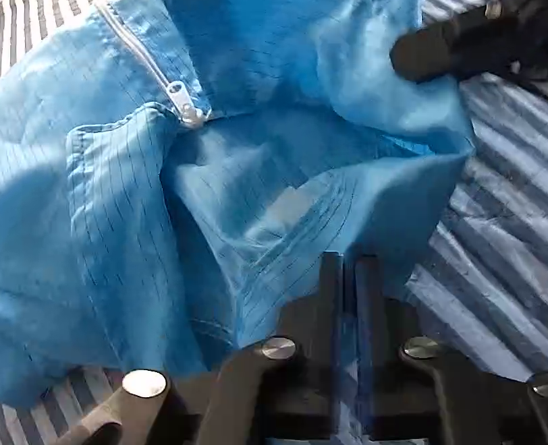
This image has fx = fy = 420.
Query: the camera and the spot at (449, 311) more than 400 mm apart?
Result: no
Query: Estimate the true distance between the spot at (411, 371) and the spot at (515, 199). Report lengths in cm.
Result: Roughly 15 cm.
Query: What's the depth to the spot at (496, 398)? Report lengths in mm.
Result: Roughly 66 mm from the viewpoint.
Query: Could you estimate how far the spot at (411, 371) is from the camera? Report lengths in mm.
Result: Looks like 75 mm.
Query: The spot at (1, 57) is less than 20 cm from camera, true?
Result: no
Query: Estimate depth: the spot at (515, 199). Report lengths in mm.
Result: Approximately 180 mm.
